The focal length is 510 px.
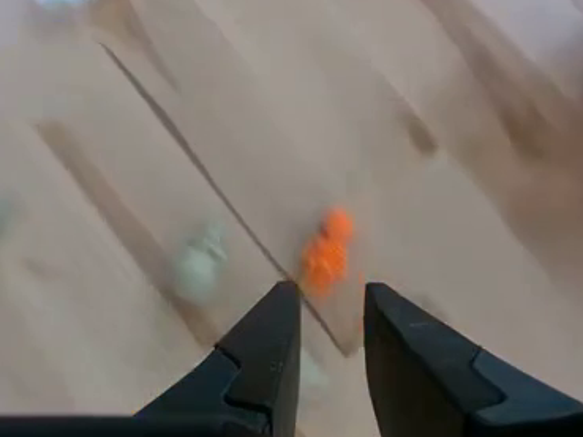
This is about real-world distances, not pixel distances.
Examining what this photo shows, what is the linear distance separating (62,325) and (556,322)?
8.02 inches

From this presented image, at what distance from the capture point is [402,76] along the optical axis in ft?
0.72

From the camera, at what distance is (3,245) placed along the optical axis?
0.687ft

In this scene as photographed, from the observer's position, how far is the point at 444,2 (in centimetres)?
22.3

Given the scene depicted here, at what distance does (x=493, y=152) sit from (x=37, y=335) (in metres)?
0.20

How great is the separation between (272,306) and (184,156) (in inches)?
5.40

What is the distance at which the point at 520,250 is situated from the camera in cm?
21.4

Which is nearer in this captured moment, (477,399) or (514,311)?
(477,399)

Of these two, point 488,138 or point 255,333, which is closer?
point 255,333

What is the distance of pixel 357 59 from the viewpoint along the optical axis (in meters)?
0.22

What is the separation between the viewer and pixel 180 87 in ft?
0.71

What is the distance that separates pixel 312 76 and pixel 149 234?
0.313 feet

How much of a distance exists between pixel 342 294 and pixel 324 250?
2.0cm

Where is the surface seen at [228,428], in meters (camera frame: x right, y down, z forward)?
(-0.004, 0.015, 0.036)

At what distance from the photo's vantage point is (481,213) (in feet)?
0.70

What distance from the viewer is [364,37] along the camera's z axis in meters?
0.22

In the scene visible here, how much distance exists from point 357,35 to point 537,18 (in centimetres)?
8.0

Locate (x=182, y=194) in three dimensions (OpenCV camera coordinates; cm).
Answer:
(-4.5, -1.0, 21.3)

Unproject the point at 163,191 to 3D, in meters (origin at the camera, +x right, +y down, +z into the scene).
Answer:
(-0.053, -0.011, 0.213)

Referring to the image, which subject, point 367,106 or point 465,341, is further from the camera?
point 367,106

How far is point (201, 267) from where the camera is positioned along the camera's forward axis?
19.5 cm
